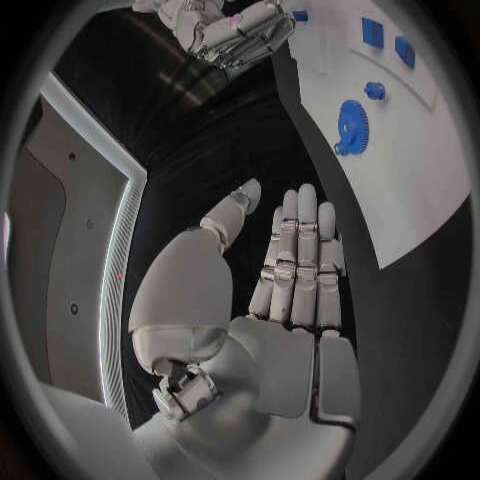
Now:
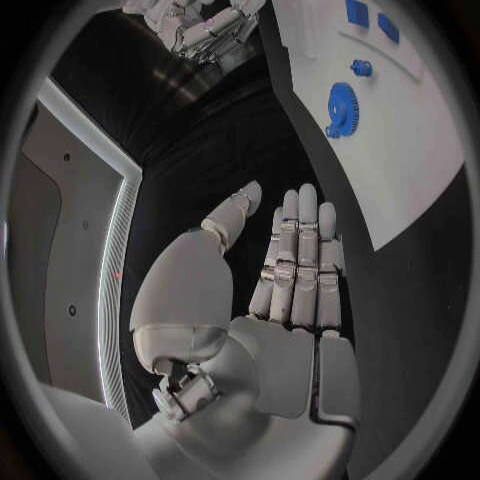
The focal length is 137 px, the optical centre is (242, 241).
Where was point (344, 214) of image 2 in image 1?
[350, 230]
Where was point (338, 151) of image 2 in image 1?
[346, 169]
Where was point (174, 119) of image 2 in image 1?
[179, 123]
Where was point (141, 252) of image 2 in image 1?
[144, 254]
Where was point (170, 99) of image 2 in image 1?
[176, 102]
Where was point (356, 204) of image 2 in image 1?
[362, 222]
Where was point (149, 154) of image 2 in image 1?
[154, 157]
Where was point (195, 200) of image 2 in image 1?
[199, 205]
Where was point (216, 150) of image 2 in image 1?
[221, 156]
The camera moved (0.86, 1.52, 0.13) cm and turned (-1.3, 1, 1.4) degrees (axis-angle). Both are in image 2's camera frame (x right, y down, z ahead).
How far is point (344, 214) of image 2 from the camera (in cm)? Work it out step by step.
Match in image 1: (350, 230)
Lens distortion: too large to triangulate
Estimated depth ~ 23.6 cm
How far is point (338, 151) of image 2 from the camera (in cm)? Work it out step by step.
Match in image 1: (346, 169)
Lens distortion: too large to triangulate
Estimated depth ~ 17.5 cm
